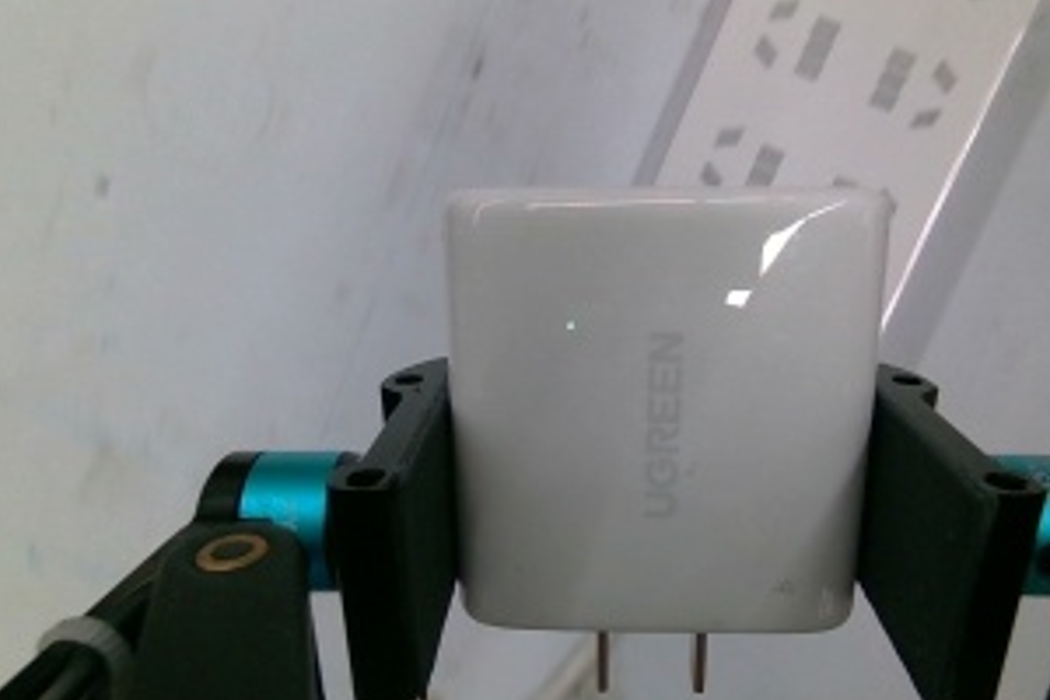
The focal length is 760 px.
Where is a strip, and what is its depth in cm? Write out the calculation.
Location: (862, 96)
Opposite edges: (710, 33), (963, 153)
Size in the image = √((963 - 710)² + (153 - 33)²) = 280 px
Actual size ≈ 8.7 cm
Distance from the camera = focal length × actual size / size in the image = 760 × 8.7 / 280 = 23.6 cm
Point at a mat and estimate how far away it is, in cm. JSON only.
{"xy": [103, 253], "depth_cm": 28.8}
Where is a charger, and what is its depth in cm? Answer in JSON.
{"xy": [663, 411], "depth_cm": 9.0}
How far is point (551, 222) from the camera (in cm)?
8.6
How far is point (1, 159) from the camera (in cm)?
28.7
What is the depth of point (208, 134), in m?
0.281
